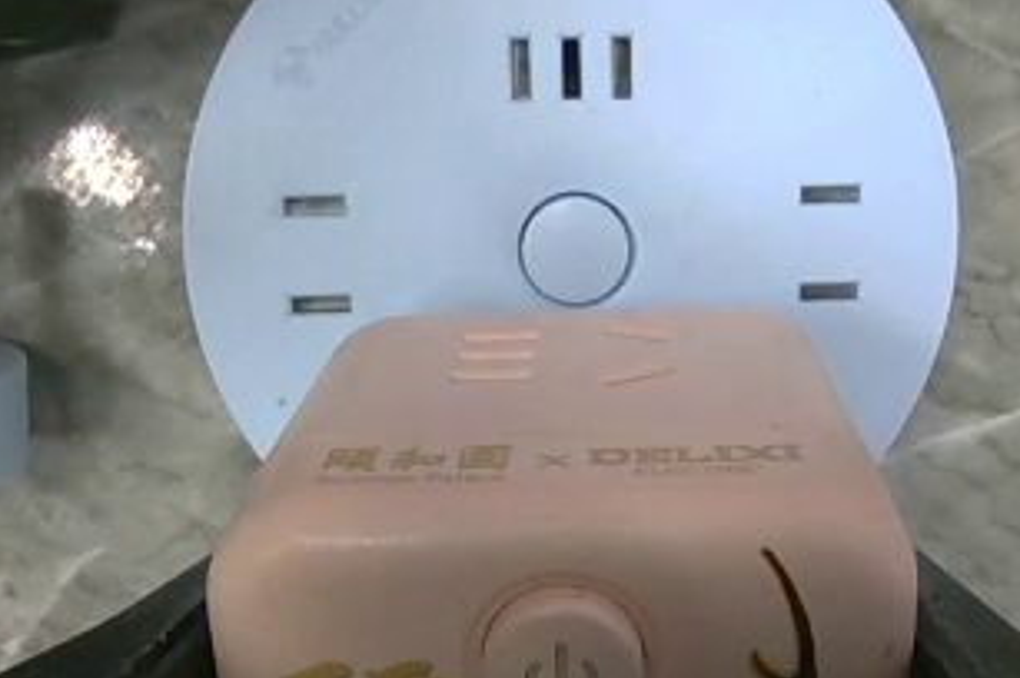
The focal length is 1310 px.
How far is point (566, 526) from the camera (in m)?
0.100
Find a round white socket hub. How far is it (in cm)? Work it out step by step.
Location: (573, 74)
Edge pixels: (194, 144), (948, 144)
Span in pixels = 948 - 194 = 754 px
Actual span ~ 9.5 cm
Depth = focal length * actual span / span in pixels = 1310 * 9.5 / 754 = 16.5 cm
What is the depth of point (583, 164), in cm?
16.6
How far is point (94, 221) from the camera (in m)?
0.193
